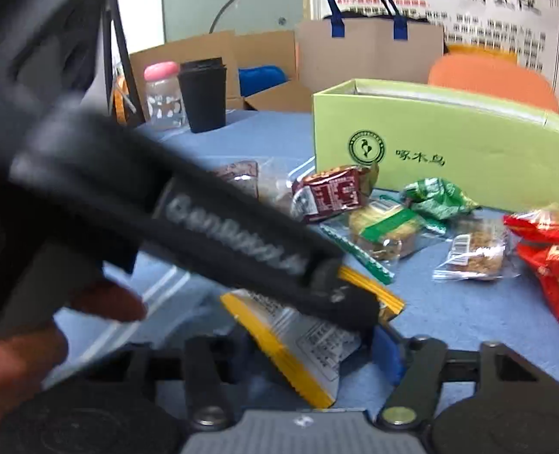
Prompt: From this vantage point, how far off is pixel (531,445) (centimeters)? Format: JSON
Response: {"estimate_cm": 3.3}

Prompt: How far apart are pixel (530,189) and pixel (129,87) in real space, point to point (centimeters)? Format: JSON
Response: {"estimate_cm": 85.5}

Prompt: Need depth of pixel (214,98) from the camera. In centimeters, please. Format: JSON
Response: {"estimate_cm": 50.7}

